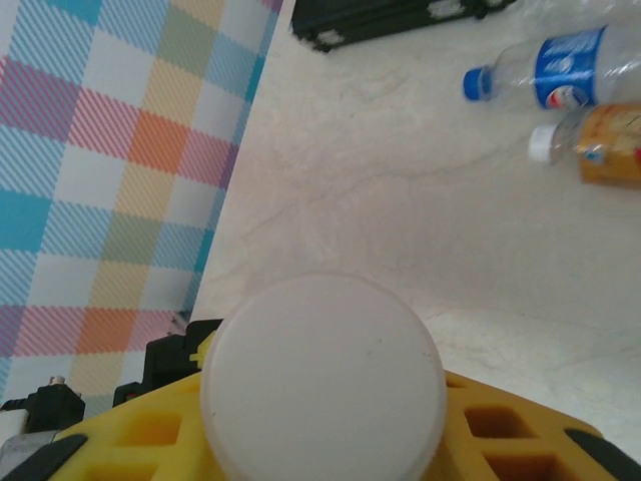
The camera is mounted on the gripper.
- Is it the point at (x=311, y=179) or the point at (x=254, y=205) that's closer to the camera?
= point at (x=311, y=179)
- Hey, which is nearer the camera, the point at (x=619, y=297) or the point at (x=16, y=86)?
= point at (x=619, y=297)
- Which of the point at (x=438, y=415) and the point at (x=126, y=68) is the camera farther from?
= point at (x=126, y=68)
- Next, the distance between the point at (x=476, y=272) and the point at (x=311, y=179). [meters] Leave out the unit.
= 0.268
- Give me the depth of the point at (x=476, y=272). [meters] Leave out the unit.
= 0.370
